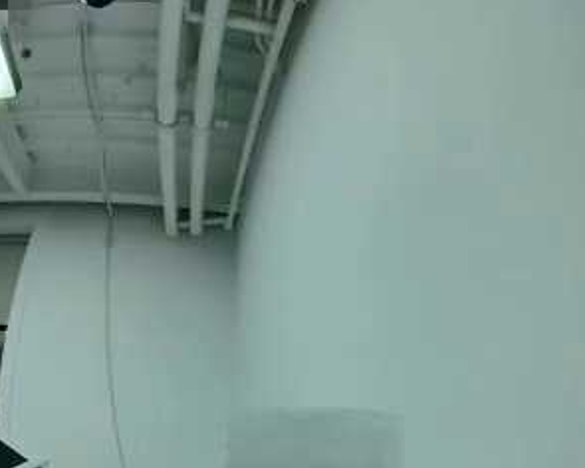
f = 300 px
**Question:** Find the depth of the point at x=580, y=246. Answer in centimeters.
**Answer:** Its depth is about 16 cm.

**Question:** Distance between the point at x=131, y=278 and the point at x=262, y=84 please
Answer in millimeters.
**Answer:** I'd say 1438 mm.

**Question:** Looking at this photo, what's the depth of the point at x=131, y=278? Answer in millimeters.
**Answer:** I'd estimate 1907 mm.

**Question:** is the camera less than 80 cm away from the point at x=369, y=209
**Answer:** Yes.

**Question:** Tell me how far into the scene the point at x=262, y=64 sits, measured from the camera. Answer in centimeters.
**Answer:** 163 cm.

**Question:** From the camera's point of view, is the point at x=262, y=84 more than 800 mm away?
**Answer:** Yes.

